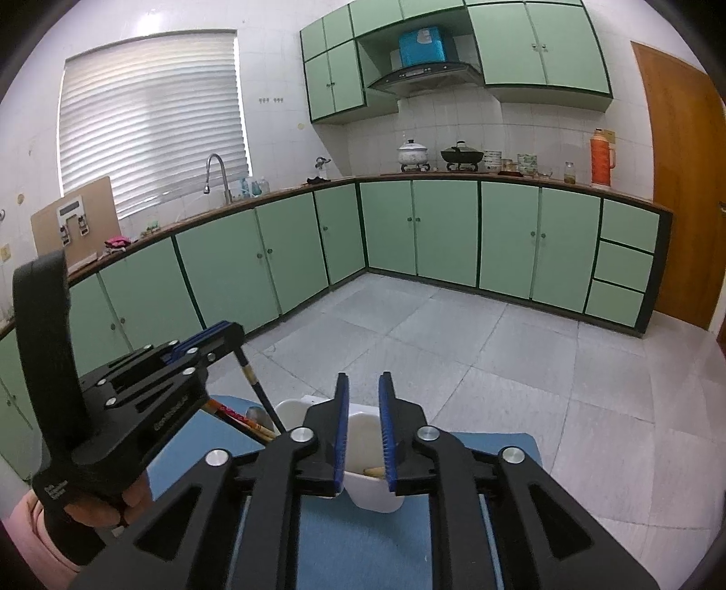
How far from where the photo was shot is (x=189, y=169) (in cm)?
144.3

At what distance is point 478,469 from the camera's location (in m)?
0.07

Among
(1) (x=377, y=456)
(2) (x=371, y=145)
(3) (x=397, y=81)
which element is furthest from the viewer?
(2) (x=371, y=145)

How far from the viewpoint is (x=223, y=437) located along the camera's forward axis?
1.260 ft

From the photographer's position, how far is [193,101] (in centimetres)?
125.7

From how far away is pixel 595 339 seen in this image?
1138 millimetres

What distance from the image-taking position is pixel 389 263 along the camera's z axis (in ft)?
6.97

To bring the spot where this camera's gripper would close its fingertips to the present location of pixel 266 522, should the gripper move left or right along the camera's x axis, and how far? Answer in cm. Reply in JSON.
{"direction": "left", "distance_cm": 2.3}

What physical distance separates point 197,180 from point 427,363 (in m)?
1.84

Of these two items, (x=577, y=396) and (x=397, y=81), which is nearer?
(x=577, y=396)

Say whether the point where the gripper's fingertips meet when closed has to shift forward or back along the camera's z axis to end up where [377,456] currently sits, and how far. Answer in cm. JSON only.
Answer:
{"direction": "forward", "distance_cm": 13.5}

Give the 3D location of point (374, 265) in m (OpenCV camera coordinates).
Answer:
(0.093, -0.352, 2.233)

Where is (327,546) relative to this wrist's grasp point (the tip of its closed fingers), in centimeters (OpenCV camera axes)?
(-4.1, 23.6, 10.1)

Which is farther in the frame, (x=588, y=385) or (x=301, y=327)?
(x=301, y=327)

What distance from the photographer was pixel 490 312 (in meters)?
1.54

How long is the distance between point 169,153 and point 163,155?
0.169 ft

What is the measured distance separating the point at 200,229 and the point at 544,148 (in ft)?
7.26

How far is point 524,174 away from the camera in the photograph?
126.1 cm

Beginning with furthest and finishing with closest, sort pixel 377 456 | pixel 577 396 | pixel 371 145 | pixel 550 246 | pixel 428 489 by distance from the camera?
pixel 371 145, pixel 550 246, pixel 577 396, pixel 377 456, pixel 428 489

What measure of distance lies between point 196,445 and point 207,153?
1.92 metres

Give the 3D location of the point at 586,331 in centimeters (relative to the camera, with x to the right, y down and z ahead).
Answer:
(127.6, 12.9, 121.4)

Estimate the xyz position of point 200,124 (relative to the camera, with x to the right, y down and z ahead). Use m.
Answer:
(-1.133, -1.290, 1.376)

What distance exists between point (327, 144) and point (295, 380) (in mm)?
2134

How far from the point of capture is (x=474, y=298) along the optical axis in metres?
1.71

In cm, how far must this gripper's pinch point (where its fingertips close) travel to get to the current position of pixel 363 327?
144.7

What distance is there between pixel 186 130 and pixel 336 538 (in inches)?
85.51
